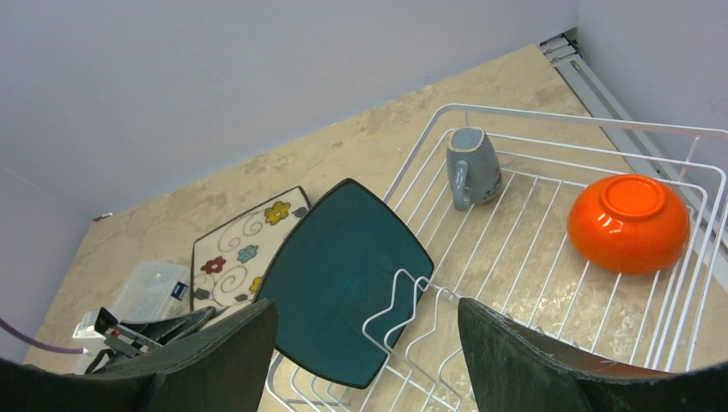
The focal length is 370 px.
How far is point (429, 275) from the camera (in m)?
0.46
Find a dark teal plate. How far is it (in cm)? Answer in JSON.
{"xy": [344, 251], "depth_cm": 38.2}
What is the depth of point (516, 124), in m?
0.58
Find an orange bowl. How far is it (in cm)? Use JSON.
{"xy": [627, 229], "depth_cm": 35.2}
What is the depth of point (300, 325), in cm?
35.5
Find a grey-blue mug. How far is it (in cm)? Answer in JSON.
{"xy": [474, 166], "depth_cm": 44.4}
